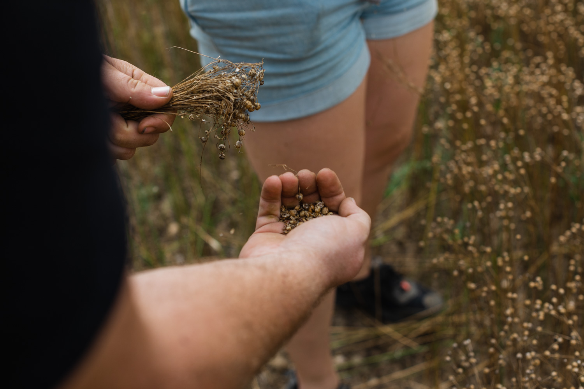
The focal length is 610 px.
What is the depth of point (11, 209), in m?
0.489
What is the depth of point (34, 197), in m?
0.494
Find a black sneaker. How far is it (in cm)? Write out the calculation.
Location: (389, 295)
Edges: (336, 289), (442, 302)
Span in the image = √((442 − 336)² + (302 − 289)²) = 107 px
Physical span ≈ 23.0 cm
Distance from the camera = focal length × physical span ÷ span in the image = 610 × 23.0 ÷ 107 = 131.1 cm
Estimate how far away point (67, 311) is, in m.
0.499
